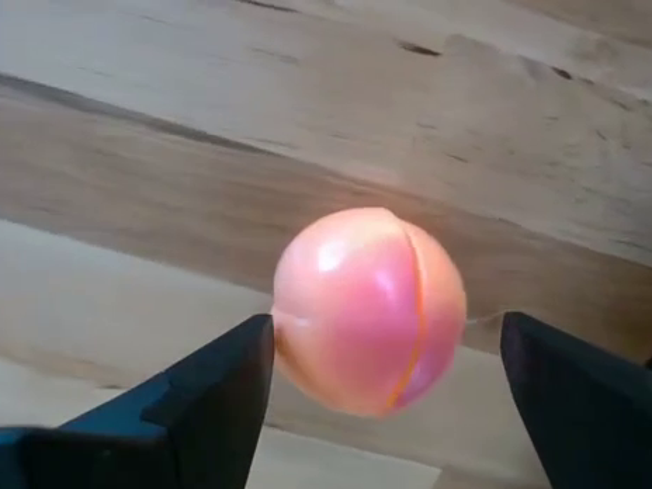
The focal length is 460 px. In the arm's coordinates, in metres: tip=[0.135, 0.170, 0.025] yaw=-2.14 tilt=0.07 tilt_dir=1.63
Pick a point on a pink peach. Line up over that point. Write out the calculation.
Pink peach: pixel (370, 309)
Where the gripper would land: (393, 333)
Error right in the image ≈ -0.005 m
Error up in the image ≈ 0.008 m
Image right, in the arm's axes = (cos(yaw), sin(yaw)) = (cos(-2.14), sin(-2.14)) = (-0.539, -0.842)
Image up, in the arm's axes = (-sin(yaw), cos(yaw)) = (0.842, -0.539)
Move = error right × image right + error up × image up = -0.005 × (-0.539, -0.842) + 0.008 × (0.842, -0.539) = (0.009, 0.000) m
Goal = tip + move = (0.135, 0.170) + (0.009, 0.000) = (0.144, 0.170) m
Distance to move = √(0.009² + 0.000²) = 0.009 m
Lined up before the move (within 0.02 m)? 0.009 < 0.02, so yes
